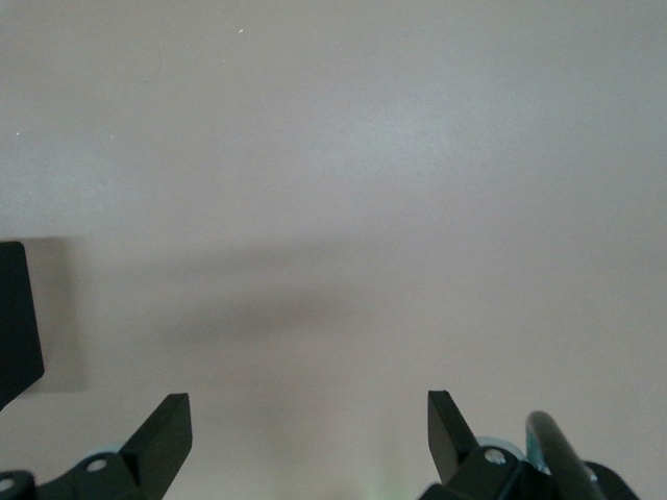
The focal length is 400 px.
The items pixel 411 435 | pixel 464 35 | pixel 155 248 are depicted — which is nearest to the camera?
pixel 464 35

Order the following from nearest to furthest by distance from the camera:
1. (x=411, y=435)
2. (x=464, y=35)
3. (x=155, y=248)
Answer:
(x=464, y=35), (x=155, y=248), (x=411, y=435)

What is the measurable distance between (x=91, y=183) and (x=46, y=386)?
345mm

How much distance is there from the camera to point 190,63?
22.38 inches

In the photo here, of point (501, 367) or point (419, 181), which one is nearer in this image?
point (419, 181)

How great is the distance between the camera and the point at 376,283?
61.7 centimetres

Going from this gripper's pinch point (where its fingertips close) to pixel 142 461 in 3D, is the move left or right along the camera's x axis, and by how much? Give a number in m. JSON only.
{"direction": "left", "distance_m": 0.045}

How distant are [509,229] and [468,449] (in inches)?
21.20

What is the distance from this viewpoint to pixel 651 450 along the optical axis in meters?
0.66

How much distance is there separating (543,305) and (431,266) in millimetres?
185

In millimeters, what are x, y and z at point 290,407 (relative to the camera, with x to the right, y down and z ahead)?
(-75, 254, 653)

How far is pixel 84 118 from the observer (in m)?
0.58

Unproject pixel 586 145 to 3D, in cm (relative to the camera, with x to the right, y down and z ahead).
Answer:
(36.2, -15.4, 57.8)

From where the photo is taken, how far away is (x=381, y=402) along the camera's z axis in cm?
64.9

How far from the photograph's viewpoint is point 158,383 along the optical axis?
65.0 cm

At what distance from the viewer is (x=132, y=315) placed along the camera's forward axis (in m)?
0.63

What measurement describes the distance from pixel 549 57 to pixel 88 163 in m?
0.68

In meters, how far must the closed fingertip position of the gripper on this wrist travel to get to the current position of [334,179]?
0.46

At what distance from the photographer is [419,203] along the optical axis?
23.47 inches

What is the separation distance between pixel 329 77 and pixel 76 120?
375 mm

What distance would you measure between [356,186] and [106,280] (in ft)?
1.35

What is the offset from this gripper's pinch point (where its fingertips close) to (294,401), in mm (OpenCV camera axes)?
(-57, 183, 488)

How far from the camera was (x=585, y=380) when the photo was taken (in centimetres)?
63.7

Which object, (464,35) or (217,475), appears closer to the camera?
(464,35)

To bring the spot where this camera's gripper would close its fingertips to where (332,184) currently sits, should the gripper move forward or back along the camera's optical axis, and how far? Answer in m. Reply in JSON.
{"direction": "forward", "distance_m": 0.430}

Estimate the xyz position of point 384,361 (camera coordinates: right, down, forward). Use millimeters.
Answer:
(76, 175, 637)

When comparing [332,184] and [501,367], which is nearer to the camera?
[332,184]
